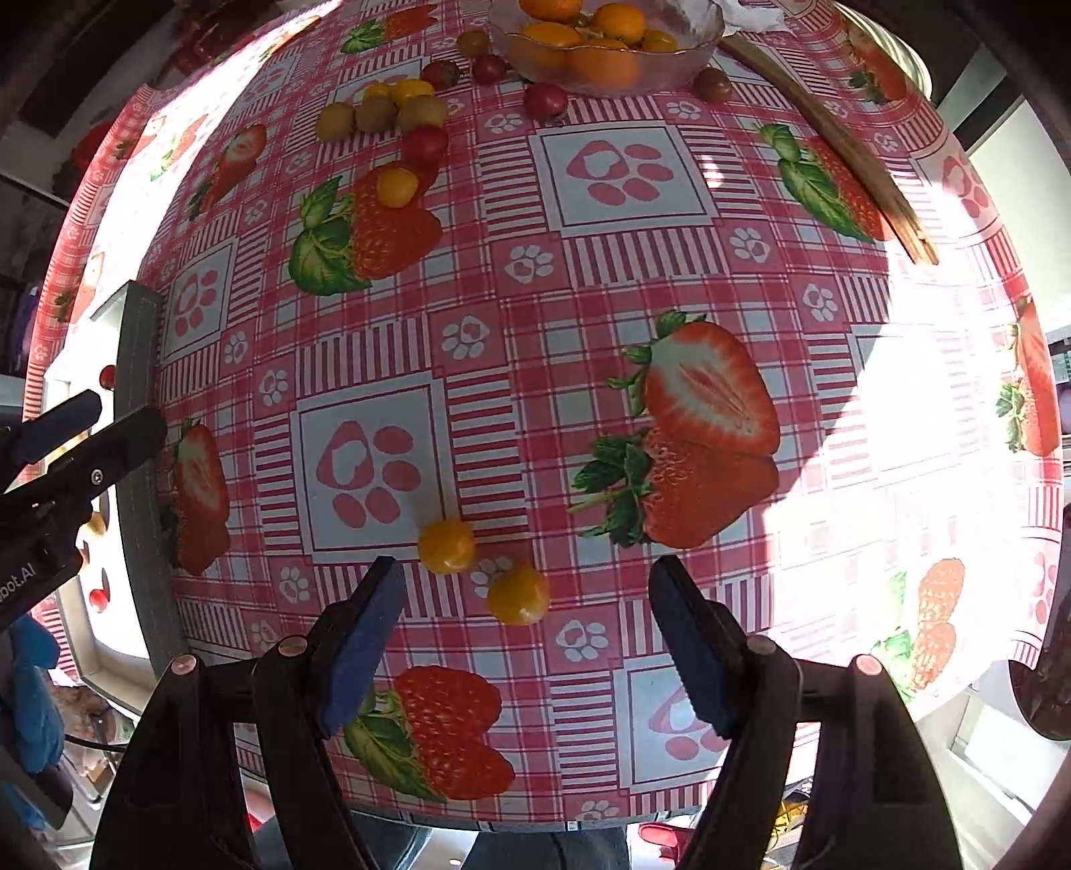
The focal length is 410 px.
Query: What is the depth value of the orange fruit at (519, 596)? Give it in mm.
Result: 134 mm
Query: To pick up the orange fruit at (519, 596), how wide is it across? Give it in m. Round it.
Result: 0.02 m
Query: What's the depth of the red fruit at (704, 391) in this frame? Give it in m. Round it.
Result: 0.14 m
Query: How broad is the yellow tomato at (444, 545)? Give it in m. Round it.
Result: 0.02 m
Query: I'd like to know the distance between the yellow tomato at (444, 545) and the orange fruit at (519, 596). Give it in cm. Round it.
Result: 3 cm
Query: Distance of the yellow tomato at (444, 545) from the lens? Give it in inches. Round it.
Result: 6 in
